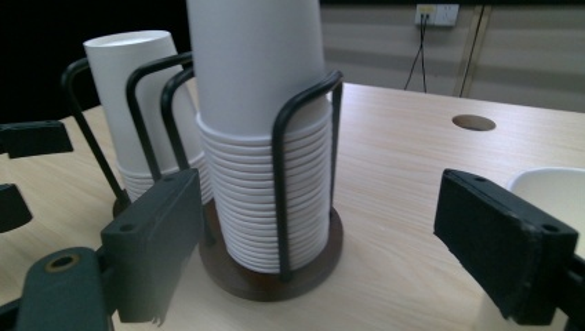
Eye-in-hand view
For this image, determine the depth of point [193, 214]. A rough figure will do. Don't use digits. Nine centimetres.
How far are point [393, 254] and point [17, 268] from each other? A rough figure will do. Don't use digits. Twenty-eight centimetres.
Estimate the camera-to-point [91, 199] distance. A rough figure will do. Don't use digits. Twenty-nine centimetres.
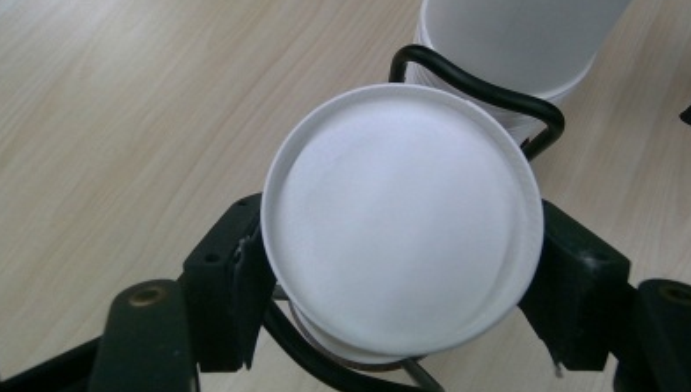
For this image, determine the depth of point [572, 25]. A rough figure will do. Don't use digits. Twelve centimetres.
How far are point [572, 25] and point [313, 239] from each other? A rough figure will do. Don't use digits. Eleven centimetres.
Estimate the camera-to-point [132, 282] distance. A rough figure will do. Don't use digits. Twenty-four centimetres.
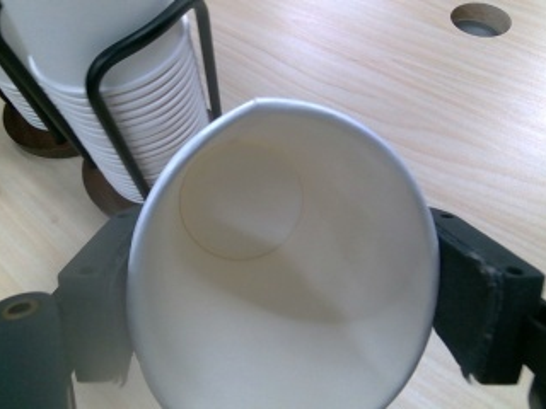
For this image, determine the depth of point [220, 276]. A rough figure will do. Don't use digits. Twelve centimetres.
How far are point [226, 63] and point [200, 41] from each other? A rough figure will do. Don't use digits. Fourteen centimetres.
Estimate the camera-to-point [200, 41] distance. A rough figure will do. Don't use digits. Eighteen centimetres.
